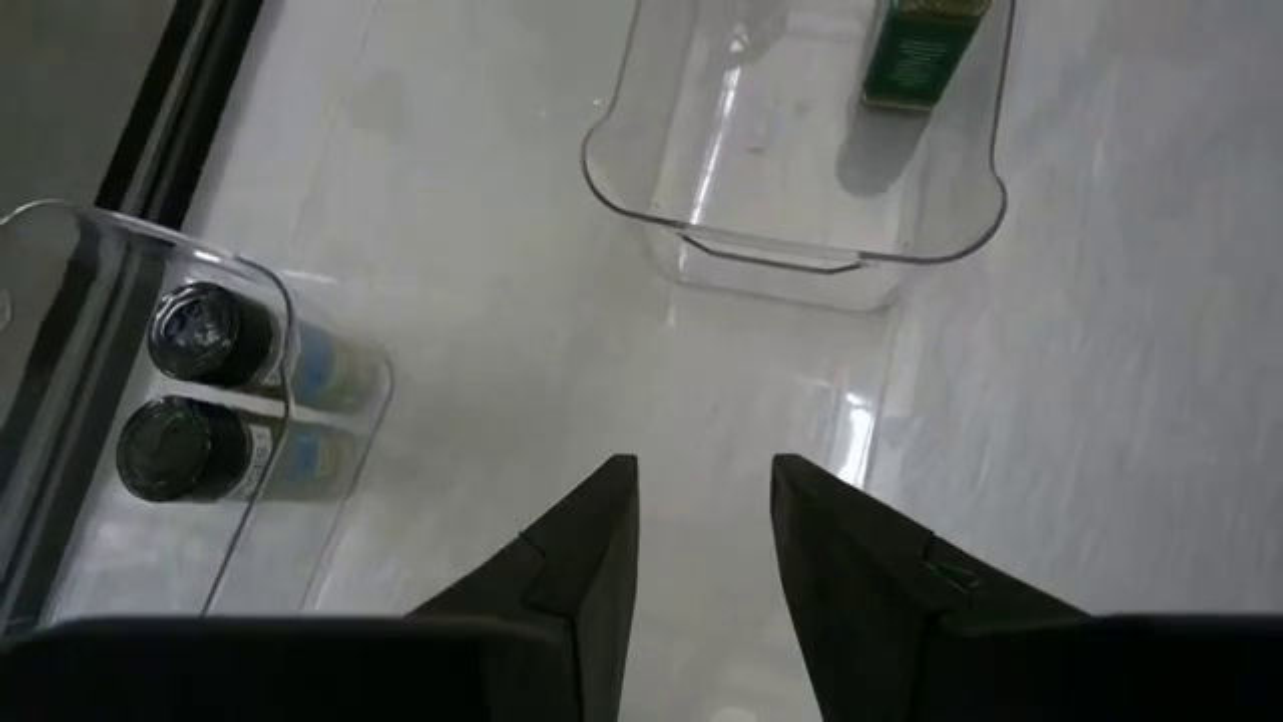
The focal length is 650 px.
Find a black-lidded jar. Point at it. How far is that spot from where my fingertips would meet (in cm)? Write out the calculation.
Where the fingertips would meet: at (707, 481), depth ≈ 11.0 cm
Black-lidded jar: at (193, 448), depth ≈ 26.5 cm
Ahead = object depth - fingertip depth = 26.5 - 11.0 = 15.5 cm
Right of the fingertips ≈ -19.7 cm
Down from the fingertips ≈ 1.4 cm
Distance = √(ahead² + right² + down²) = √(15.5² + (-19.7)² + 1.4²) = 25.1 cm
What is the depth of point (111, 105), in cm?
42.5
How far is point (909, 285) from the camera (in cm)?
34.8
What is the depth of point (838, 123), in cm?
37.2
